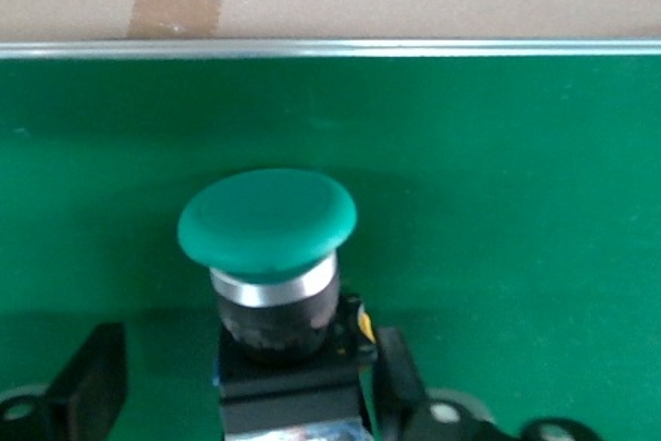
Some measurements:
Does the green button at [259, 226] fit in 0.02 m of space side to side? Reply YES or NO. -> NO
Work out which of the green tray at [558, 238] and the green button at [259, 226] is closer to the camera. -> The green button
